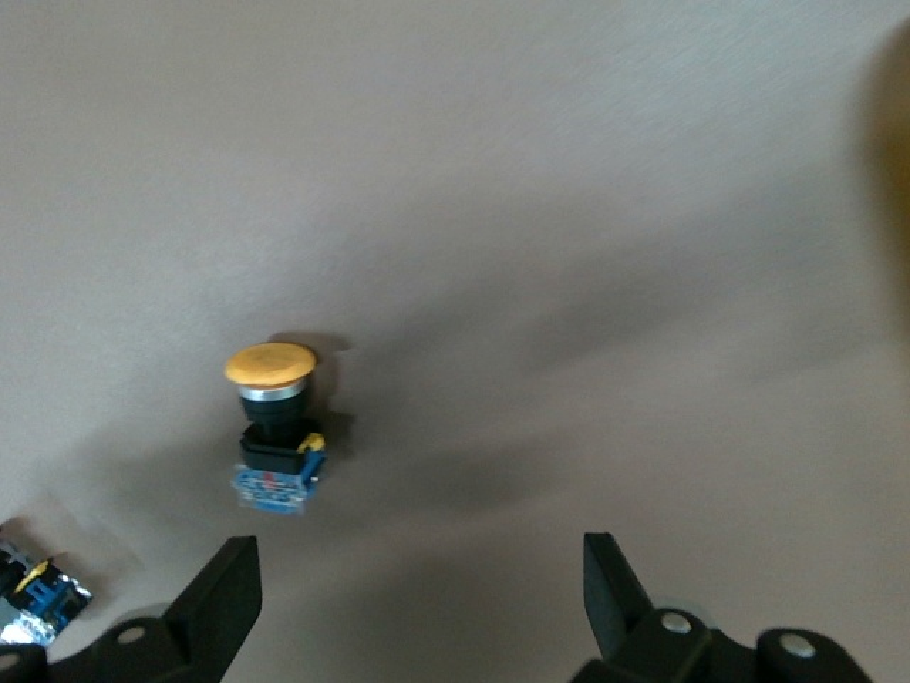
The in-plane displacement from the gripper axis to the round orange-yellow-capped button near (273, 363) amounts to 7 centimeters left and 4 centimeters up.
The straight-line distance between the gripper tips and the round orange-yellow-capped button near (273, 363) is 12 centimeters.
